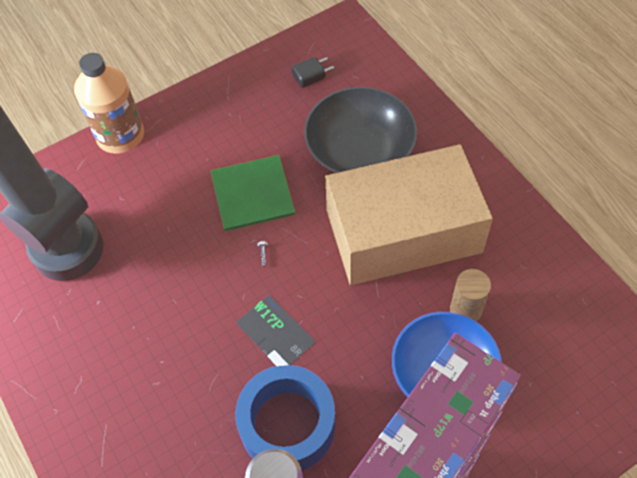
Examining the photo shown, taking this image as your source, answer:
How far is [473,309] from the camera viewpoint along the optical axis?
0.930 meters

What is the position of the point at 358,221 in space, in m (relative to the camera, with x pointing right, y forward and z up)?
(0.047, 0.946, 0.020)

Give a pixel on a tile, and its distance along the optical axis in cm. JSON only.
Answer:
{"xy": [252, 193], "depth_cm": 106.1}

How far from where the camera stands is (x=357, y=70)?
3.843 ft

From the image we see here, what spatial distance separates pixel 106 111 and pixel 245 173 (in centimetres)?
19.6

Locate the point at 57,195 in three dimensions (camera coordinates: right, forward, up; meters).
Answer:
(-0.301, 0.927, 0.050)

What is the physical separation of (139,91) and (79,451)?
1.225 meters

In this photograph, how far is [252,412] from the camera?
889 millimetres

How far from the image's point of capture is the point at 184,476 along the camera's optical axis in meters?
0.887

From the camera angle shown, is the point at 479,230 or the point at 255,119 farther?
the point at 255,119

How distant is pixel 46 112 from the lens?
1938mm

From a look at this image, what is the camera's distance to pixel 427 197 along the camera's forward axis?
0.959 m

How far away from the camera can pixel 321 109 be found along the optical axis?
1.096 m

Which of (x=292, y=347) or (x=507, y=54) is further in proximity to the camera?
(x=507, y=54)

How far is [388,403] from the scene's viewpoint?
92.1cm

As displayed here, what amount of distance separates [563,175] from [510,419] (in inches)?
39.79

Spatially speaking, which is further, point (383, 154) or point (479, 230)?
point (383, 154)

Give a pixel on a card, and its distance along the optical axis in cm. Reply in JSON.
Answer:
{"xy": [275, 332], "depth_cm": 96.9}

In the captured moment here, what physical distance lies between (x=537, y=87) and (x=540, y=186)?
0.286 m
